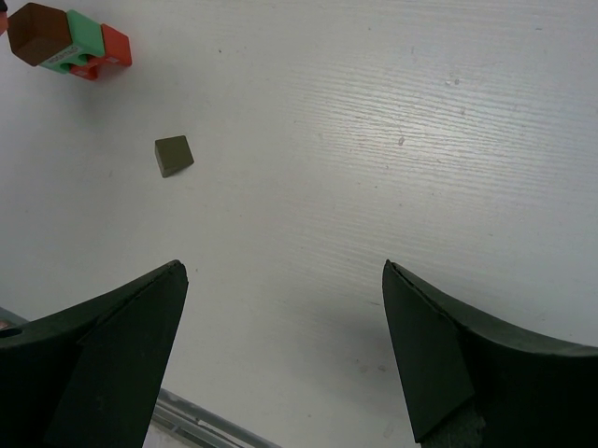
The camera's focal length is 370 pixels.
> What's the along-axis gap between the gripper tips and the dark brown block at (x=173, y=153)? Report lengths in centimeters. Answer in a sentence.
The fingertips would come level with the dark brown block at (x=173, y=153) after a forward move of 18.9 centimeters.
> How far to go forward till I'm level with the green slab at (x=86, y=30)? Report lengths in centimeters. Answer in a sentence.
In the pointing direction, the distance still to close between the jaws and the green slab at (x=86, y=30) is 26.1 centimeters.
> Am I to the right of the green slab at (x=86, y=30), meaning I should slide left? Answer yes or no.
Yes
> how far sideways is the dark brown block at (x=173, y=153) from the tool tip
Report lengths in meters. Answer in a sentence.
Measured sideways from the fingers, the position of the dark brown block at (x=173, y=153) is 0.113 meters to the left.
